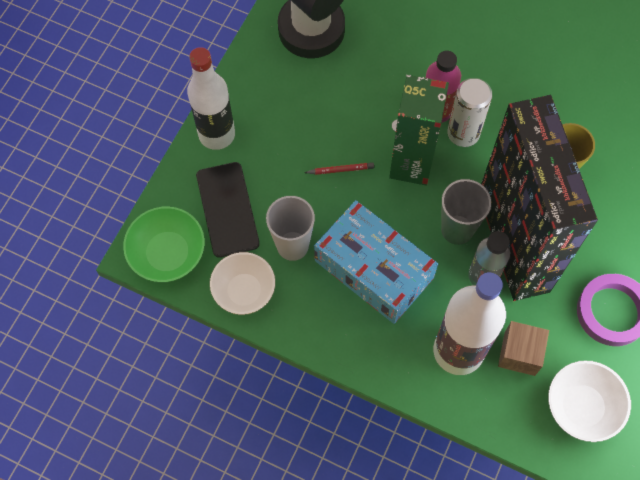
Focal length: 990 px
How far is point [73, 74] from me, looking through this camera?
approximately 240 centimetres
Which object, point [214, 354] or the bowl at [163, 244], has more distance to the camera?
point [214, 354]
How far away does the box at [375, 261] sit from the point where this was shot?
approximately 146 centimetres
